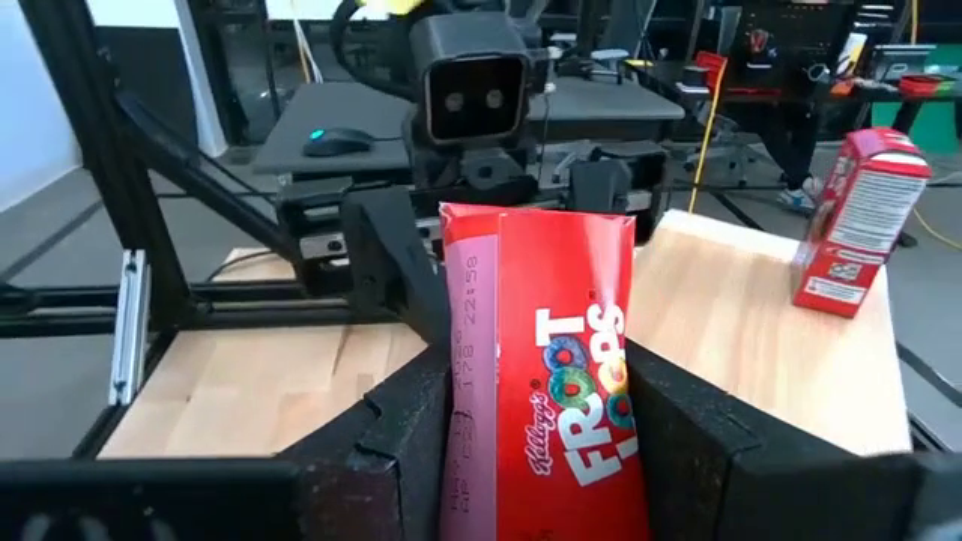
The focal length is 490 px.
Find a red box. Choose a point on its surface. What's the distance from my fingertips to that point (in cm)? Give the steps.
Where the fingertips would meet: at (537, 354), depth ≈ 10.9 cm
Red box: at (880, 178), depth ≈ 31.6 cm
Forward = object depth − fingertip depth = 31.6 − 10.9 = 20.7 cm
Right of the fingertips ≈ 24.4 cm
Down from the fingertips ≈ -7.9 cm
Total distance = √(forward² + right² + down²) = √(20.7² + 24.4² + (-7.9)²) = 33.0 cm
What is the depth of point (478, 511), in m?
0.084
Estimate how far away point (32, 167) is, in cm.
265.4
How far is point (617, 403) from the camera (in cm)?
8.7
